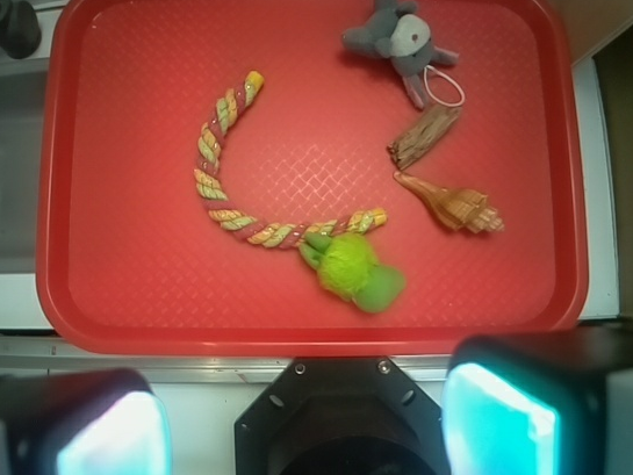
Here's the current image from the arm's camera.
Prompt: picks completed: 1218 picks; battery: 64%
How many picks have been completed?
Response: 1218 picks

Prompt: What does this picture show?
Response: It shows a handful of small, varied items, including a twisted rope, a seashell and a grey plush toy, seen from above a gripper.

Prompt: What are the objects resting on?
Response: They are resting on a red tray with a textured surface.

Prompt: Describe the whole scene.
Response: A red tray holds a curved, multicoloured twisted rope, a grey plush toy with a white loop, a piece of brown wood or bark, a spiral seashell and a bright green object with a fuzzy middle. The tray sits on a light surface, and dark gripper parts with glowing cyan-white areas show along the bottom edge.

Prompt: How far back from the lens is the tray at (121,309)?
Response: 28.3 cm

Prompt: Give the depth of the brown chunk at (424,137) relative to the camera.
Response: 28.5 cm

